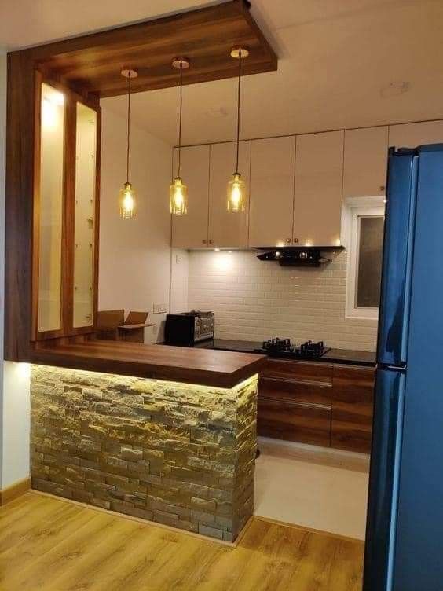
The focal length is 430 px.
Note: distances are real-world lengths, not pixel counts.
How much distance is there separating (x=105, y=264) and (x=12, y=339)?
3.59ft

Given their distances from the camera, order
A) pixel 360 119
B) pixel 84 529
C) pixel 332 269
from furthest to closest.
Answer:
1. pixel 332 269
2. pixel 360 119
3. pixel 84 529

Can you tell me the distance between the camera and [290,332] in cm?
432

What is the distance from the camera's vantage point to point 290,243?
3.94 metres

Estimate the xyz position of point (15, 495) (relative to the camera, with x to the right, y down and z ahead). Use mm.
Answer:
(-1339, 1298, 2789)

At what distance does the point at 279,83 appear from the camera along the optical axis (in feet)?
9.52

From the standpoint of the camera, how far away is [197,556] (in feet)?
7.48

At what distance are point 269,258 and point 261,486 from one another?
2.03m

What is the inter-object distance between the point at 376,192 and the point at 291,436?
2226 mm

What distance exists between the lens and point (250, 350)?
401 cm

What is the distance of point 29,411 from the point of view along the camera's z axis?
291 cm

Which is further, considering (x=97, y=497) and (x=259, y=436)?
(x=259, y=436)

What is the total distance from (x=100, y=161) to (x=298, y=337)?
2.45 metres

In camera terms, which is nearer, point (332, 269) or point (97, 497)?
point (97, 497)

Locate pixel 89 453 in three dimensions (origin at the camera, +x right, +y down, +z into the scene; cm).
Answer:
(-84, 100, 273)

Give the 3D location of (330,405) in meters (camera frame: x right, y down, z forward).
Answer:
(0.92, 0.93, 3.64)

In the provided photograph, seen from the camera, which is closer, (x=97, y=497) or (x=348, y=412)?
(x=97, y=497)

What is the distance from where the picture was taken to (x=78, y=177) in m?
2.96

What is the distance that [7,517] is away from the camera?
2.59 metres

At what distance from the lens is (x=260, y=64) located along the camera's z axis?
2.50 metres

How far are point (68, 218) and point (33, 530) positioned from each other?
189 cm

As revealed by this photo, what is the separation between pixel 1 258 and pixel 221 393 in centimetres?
161

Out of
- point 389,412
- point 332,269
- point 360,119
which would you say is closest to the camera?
point 389,412
